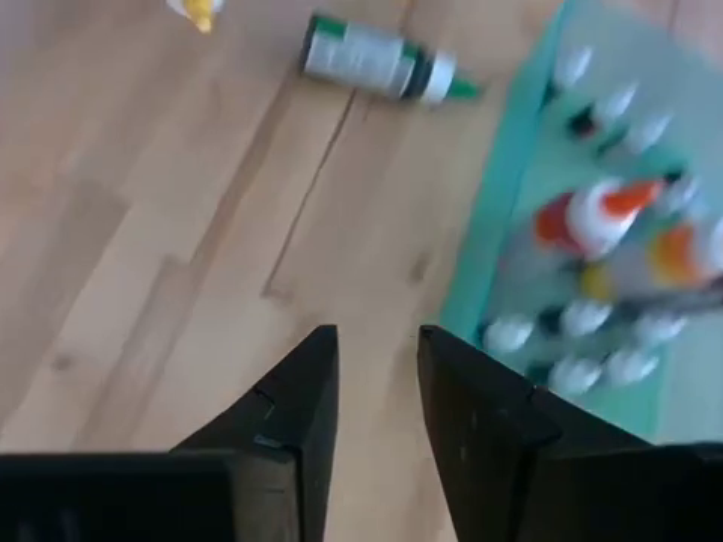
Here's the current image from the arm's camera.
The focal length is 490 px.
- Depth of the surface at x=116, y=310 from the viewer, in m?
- 0.255 m.
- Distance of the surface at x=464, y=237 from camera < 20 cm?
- No.
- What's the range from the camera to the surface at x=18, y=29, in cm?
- 27.5 cm.
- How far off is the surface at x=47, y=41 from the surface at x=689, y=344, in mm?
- 460 mm.
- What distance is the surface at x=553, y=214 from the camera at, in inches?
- 10.1 in.
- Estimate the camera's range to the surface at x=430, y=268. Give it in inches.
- 12.3 in.
